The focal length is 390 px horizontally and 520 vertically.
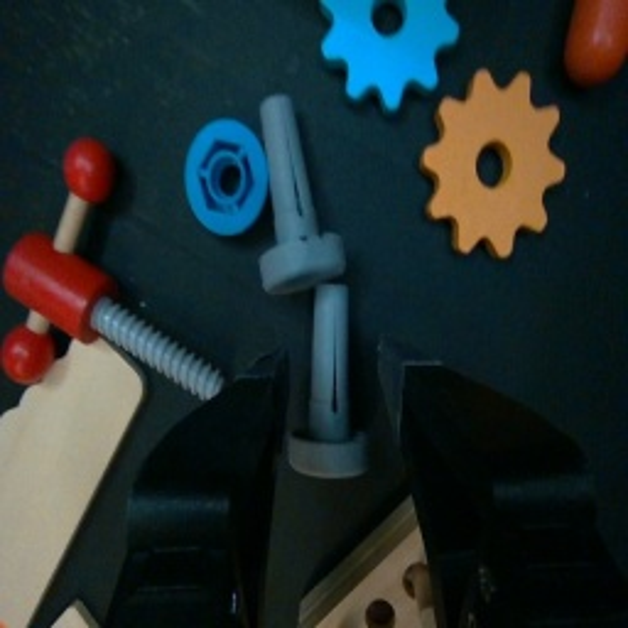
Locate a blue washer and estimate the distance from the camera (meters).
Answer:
(226, 172), 0.164 meters

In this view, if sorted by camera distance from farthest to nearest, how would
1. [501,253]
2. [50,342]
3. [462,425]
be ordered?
[50,342]
[501,253]
[462,425]

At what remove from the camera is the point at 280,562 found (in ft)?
0.590

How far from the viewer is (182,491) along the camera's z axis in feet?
0.233

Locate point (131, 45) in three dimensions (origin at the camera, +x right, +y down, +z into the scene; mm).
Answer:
(-80, -89, 168)

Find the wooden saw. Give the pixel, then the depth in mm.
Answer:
(55, 467), 184 mm

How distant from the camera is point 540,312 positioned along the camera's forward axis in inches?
6.15

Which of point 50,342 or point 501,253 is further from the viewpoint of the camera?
point 50,342

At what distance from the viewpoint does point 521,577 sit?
0.065m

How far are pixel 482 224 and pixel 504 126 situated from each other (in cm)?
2.9

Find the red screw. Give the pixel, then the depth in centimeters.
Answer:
(87,288), 16.1 centimeters

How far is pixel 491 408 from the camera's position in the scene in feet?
0.289

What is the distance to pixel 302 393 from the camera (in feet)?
0.565

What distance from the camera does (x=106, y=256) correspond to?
17.8 centimetres

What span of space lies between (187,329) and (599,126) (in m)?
0.181

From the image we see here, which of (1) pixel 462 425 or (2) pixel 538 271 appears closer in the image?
(1) pixel 462 425

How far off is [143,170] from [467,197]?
0.139 meters

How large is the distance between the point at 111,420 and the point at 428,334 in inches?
5.78

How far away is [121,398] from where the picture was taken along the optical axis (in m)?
0.177

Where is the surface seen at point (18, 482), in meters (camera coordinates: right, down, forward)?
(-0.144, 0.061, 0.187)

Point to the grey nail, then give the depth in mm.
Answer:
(327, 369), 154 mm
